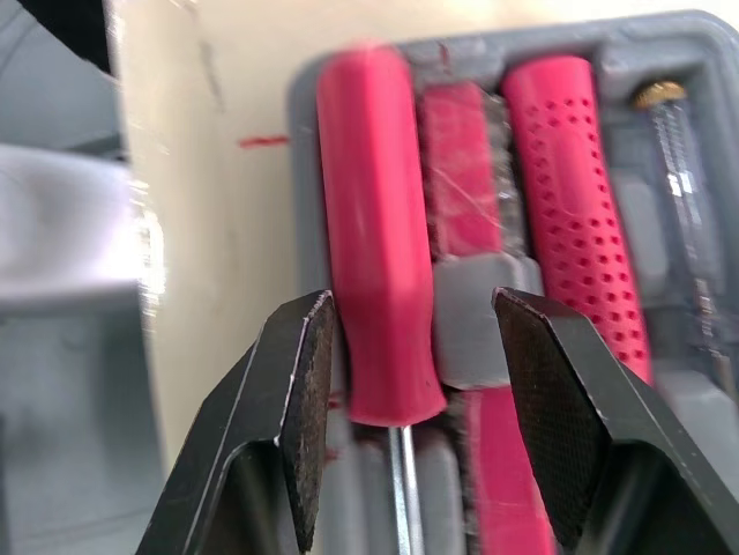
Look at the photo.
- pixel of the smooth red plastic screwdriver handle: (375, 231)
